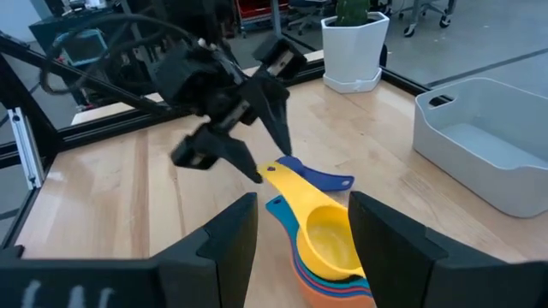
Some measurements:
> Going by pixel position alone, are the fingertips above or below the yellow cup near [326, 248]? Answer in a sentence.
In the image, the fingertips are above the yellow cup near [326, 248].
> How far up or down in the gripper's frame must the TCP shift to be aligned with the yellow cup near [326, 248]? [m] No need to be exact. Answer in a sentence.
The up/down move of the end effector in its own frame that lines it up with the yellow cup near [326, 248] is 0.11 m down.
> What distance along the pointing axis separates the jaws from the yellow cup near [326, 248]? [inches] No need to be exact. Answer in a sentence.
In the gripper's forward direction, the gap from the tips to the yellow cup near [326, 248] measures 4 in.
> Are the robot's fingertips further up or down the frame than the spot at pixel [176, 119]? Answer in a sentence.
In the frame, the robot's fingertips appear further down.
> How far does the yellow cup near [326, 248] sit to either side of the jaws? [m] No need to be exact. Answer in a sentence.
For the fingers to line up with the yellow cup near [326, 248], the hand should shift 0.04 m right.
